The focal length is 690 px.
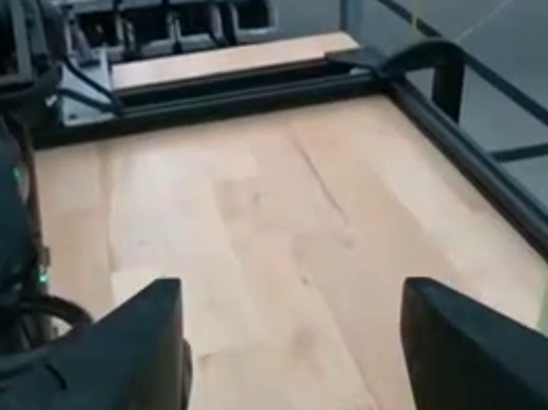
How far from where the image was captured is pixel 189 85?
710mm

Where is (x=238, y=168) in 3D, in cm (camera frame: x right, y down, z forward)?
(-3.3, -3.3, 60.6)

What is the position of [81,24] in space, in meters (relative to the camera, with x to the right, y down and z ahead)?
(-0.628, -0.589, 2.164)

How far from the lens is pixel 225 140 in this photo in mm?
647

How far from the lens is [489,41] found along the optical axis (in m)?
2.978

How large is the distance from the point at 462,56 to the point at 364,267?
1.063ft

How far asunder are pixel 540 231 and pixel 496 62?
2475 millimetres

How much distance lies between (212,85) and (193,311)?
32.1 centimetres

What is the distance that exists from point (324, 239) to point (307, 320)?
0.282 ft

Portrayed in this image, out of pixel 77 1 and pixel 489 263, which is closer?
pixel 489 263

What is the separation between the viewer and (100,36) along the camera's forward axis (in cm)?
220.9

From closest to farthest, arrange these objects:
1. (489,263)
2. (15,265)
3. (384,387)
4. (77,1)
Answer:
1. (15,265)
2. (384,387)
3. (489,263)
4. (77,1)

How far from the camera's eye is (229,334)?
0.438 m

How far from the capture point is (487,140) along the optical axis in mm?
2295

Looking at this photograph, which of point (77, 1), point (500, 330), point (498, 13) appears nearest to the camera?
point (500, 330)

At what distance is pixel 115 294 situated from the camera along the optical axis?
47.4cm

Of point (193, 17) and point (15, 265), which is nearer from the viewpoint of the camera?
point (15, 265)

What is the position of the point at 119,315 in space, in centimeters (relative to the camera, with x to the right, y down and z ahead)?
(-2.0, 1.4, 8.7)

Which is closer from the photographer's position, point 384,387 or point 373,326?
point 384,387

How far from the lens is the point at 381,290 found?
18.47 inches

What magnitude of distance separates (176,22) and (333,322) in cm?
193.1

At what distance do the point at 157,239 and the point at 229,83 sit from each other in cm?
24.8

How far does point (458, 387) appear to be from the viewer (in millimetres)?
88
